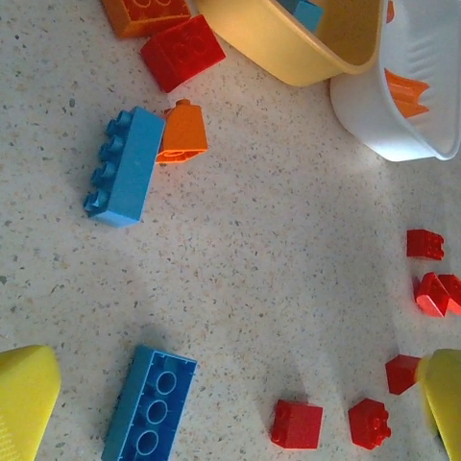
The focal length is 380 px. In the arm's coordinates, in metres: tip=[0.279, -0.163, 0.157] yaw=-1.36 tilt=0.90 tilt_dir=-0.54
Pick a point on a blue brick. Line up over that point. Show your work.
Blue brick: at (124, 165)
Where the gripper would land: (69, 319)
Error right in the picture: about 0.014 m
Error up in the picture: about 0.082 m
Picture right, in the arm's axes = (cos(yaw), sin(yaw)) = (cos(-1.36), sin(-1.36)) = (0.209, -0.978)
Picture up, in the arm's axes = (-sin(yaw), cos(yaw)) = (0.978, 0.209)
Move = error right * picture right + error up * picture up = 0.014 * (0.209, -0.978) + 0.082 * (0.978, 0.209) = (0.083, 0.003) m
Target = tip + move = (0.279, -0.163) + (0.083, 0.003) = (0.362, -0.160) m
Distance to move = sqrt(0.083^2 + 0.003^2) = 0.083 m
Lined up to begin with (within 0.02 m)? 0.083 >= 0.02, so no
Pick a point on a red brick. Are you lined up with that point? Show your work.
Red brick: at (298, 424)
Where the gripper would land: (69, 319)
Error right in the picture: about 0.166 m
Error up in the picture: about -0.088 m
Picture right, in the arm's axes = (cos(yaw), sin(yaw)) = (cos(-1.36), sin(-1.36)) = (0.209, -0.978)
Picture up, in the arm's axes = (-sin(yaw), cos(yaw)) = (0.978, 0.209)
Move = error right * picture right + error up * picture up = 0.166 * (0.209, -0.978) + (-0.088) * (0.978, 0.209) = (-0.051, -0.181) m
Target = tip + move = (0.279, -0.163) + (-0.051, -0.181) = (0.228, -0.344) m
Distance to move = sqrt((-0.051)^2 + (-0.181)^2) = 0.188 m
Lined up (within 0.02 m)? 0.188 >= 0.02, so no
